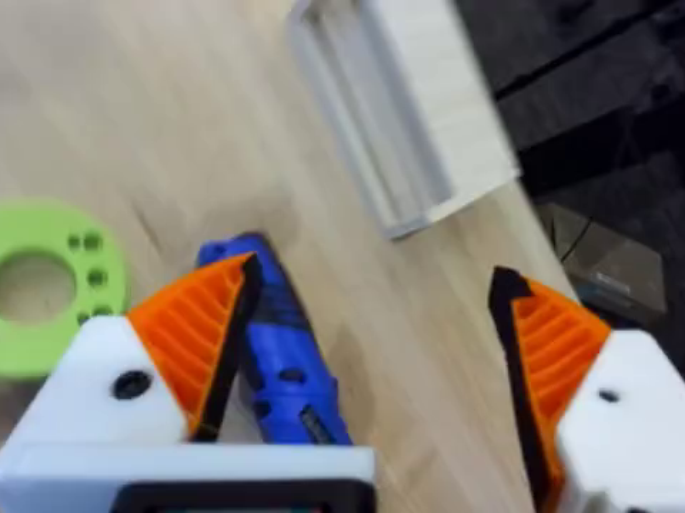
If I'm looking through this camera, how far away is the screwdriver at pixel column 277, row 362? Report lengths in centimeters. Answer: 30.0
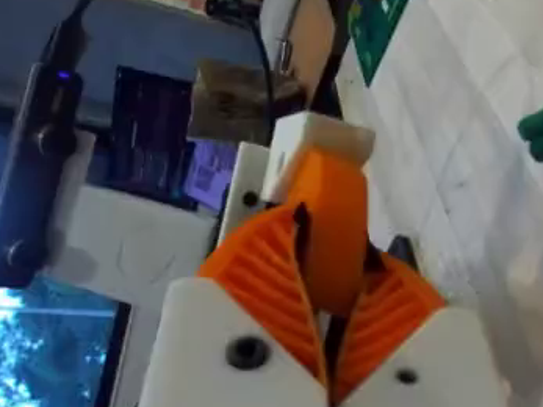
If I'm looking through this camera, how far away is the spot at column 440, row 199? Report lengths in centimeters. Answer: 48.0
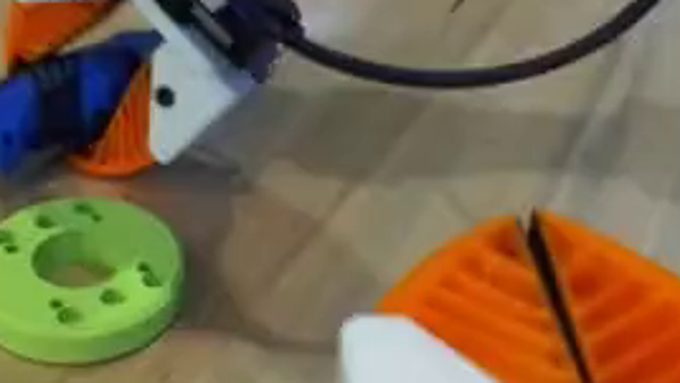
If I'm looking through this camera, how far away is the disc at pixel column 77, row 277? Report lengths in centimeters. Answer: 39.4
